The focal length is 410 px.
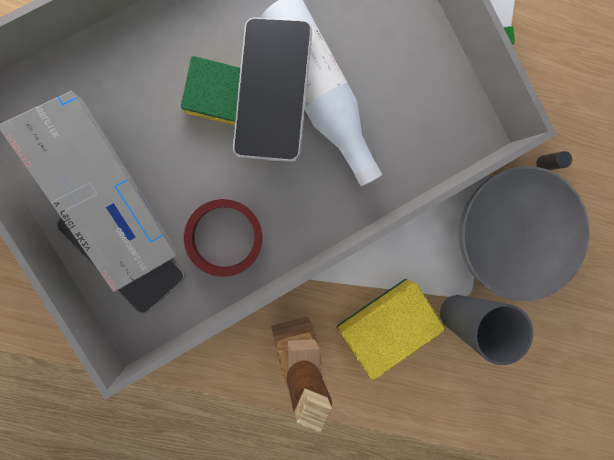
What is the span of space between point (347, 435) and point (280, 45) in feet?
4.19

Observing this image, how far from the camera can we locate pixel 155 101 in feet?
1.66

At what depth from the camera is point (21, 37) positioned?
1.465 ft

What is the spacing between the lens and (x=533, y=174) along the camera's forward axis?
0.54 m

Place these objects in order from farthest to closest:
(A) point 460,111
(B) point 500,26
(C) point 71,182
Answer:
(A) point 460,111
(B) point 500,26
(C) point 71,182

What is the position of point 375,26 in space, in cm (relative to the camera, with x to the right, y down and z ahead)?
(8.8, -26.6, 54.1)

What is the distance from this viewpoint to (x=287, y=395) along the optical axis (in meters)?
0.54

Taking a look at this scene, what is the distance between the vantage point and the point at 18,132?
15.26 inches

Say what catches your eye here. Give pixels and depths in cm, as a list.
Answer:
- cylinder (555, 161): 54.5 cm
- bowl (524, 233): 57.5 cm
- bottle (330, 96): 47.6 cm
- box (89, 188): 41.6 cm

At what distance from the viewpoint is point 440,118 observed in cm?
55.7

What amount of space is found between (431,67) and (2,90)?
537 millimetres

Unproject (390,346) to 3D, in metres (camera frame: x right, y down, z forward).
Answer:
(0.104, 0.146, 0.522)

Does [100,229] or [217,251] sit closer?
[100,229]

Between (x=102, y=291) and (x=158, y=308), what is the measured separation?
7.1 cm

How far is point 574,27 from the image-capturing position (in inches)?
22.88

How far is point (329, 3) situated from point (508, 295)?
1.433 feet

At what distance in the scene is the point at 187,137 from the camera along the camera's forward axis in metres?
0.51
